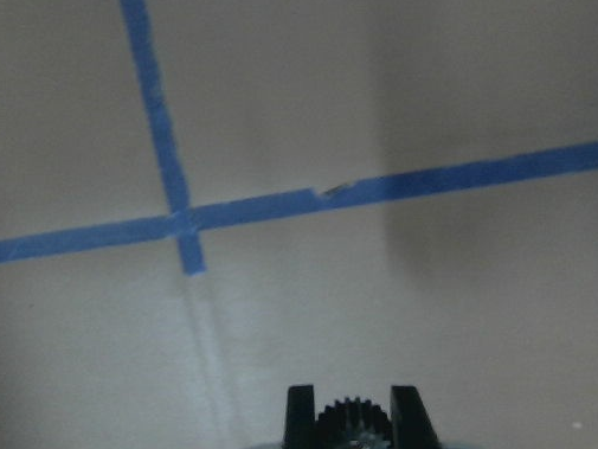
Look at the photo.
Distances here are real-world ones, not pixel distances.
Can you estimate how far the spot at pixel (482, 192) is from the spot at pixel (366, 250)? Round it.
0.05 meters
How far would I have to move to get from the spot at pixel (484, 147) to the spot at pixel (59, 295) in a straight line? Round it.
0.19 meters
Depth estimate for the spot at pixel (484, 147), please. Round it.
0.20 meters
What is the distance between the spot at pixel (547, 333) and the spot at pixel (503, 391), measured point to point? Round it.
0.03 meters
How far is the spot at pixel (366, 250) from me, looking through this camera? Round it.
0.22 meters
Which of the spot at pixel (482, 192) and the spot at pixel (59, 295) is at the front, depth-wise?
the spot at pixel (482, 192)
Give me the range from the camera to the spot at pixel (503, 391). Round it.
0.22 meters
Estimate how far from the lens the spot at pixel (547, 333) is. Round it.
0.21 meters
